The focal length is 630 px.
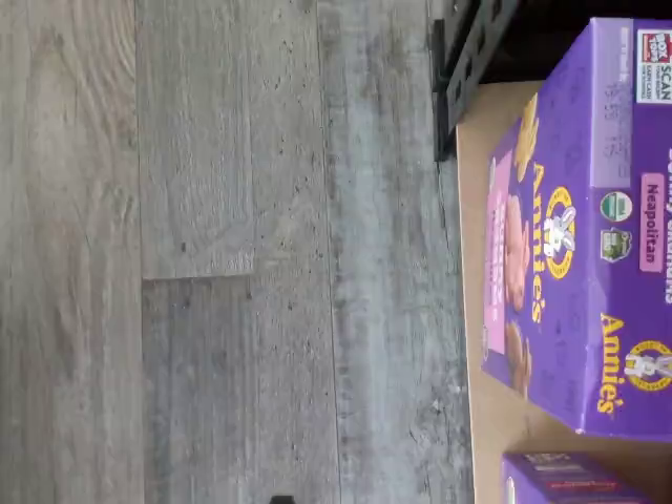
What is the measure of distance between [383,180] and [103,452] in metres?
0.289

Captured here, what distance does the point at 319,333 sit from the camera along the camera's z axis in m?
0.472

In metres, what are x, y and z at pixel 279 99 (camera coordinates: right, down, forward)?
(-0.051, -0.127, 0.491)

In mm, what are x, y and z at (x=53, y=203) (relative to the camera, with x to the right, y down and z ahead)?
(-222, -46, 485)

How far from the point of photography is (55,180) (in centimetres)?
48.7

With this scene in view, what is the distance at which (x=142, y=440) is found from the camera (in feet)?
1.533

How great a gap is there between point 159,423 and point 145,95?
0.819ft

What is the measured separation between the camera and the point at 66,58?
0.497 m

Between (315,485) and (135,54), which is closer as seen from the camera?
(315,485)

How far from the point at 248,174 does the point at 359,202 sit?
88mm

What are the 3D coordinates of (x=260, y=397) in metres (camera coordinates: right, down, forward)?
(-0.062, 0.099, 0.468)

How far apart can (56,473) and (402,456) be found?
25.4cm

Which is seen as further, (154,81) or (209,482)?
(154,81)

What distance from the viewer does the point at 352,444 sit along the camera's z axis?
0.464m

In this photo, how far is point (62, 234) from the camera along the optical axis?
0.482 metres

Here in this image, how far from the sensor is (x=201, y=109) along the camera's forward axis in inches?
19.33

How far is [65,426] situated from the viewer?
47.0cm

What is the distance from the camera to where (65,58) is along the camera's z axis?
1.629 feet

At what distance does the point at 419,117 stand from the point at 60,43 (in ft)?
0.939

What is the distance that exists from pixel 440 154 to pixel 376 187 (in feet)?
0.177

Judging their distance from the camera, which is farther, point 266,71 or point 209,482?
point 266,71
